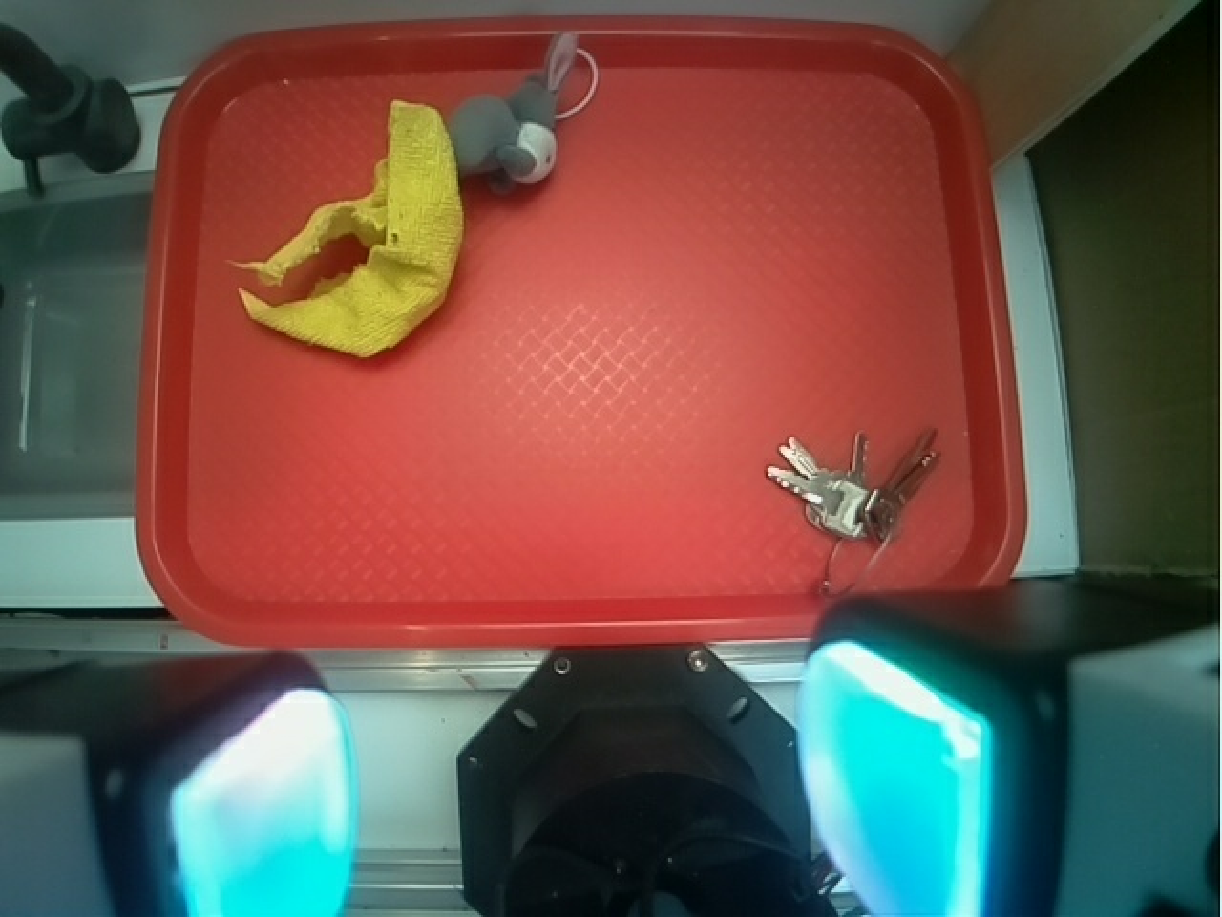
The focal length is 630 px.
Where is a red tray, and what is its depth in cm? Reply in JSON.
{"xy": [573, 595], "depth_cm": 29.0}
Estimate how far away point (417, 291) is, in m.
0.27
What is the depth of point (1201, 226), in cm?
22.5
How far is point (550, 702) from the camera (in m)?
0.27
